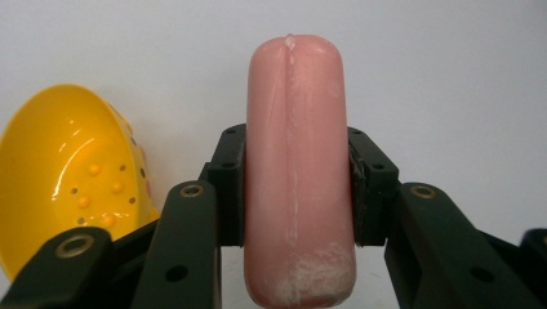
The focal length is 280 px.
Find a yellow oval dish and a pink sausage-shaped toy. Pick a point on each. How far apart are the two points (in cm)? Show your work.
Yellow oval dish: at (75, 184), depth ≈ 17.5 cm
Pink sausage-shaped toy: at (298, 228), depth ≈ 7.5 cm
Gap in the image plane ≈ 13.2 cm
Depth gap = 17.5 - 7.5 = 10.0 cm
Distance = sqrt(gap in the image plane^2 + depth gap^2) = sqrt(13.2^2 + 10.0^2) = 16.6 cm
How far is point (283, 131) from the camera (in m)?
0.080
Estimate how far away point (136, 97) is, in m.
0.228
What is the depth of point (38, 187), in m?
0.163
